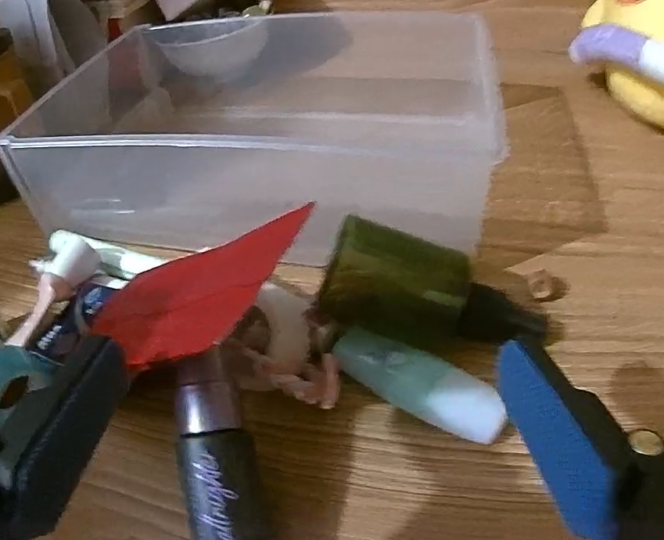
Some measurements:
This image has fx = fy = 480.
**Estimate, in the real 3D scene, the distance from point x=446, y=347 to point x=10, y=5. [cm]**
approximately 38.9 centimetres

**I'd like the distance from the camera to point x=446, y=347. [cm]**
approximately 19.6 centimetres

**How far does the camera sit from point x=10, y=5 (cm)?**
approximately 27.4 centimetres

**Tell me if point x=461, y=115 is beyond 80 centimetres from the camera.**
no

